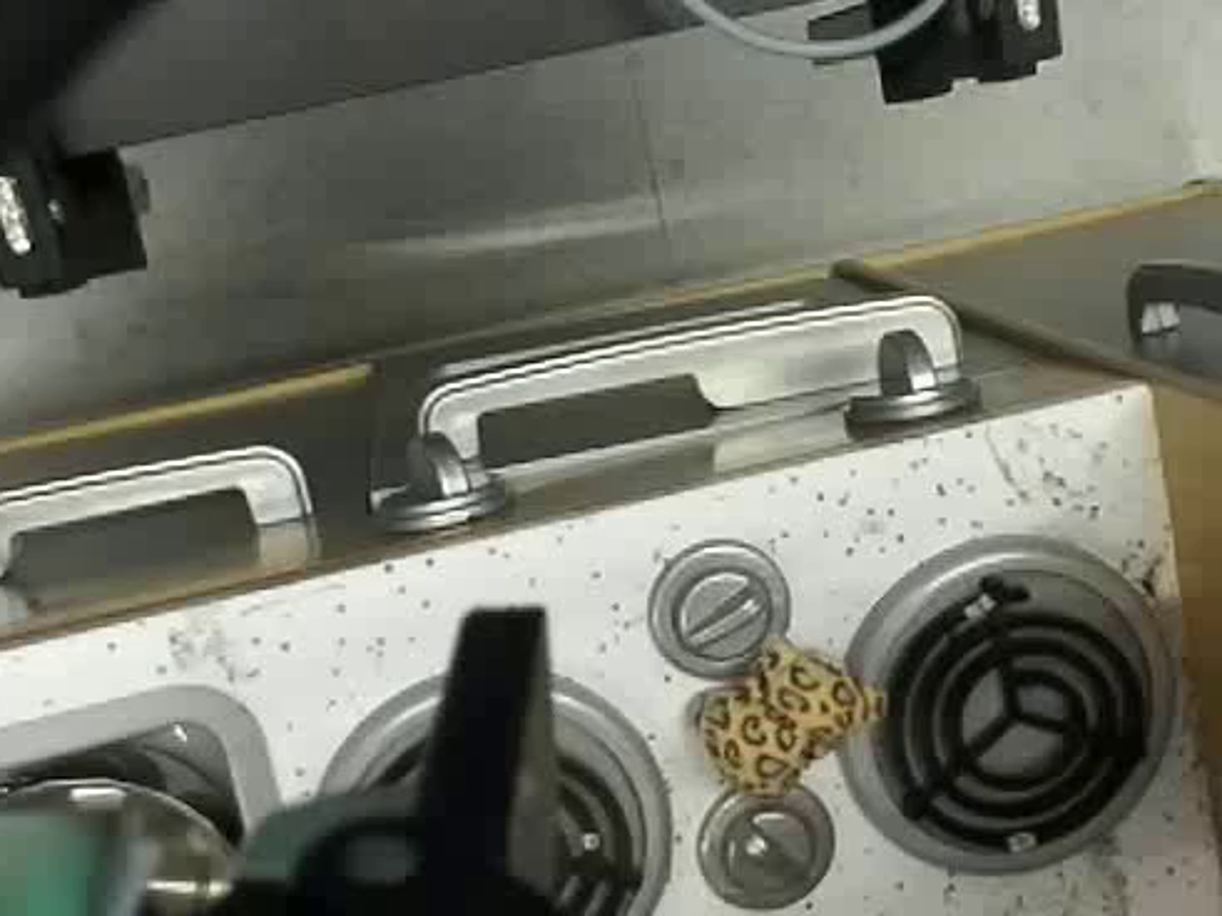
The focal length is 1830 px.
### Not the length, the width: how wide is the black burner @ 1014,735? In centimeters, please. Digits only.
10

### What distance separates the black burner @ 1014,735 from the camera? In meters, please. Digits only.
0.69

